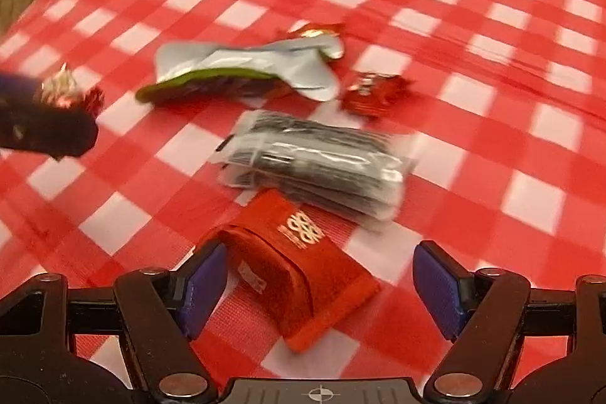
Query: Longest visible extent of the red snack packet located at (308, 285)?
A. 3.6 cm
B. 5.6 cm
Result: B.
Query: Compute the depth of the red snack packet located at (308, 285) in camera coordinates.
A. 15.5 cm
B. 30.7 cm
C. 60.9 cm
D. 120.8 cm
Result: A.
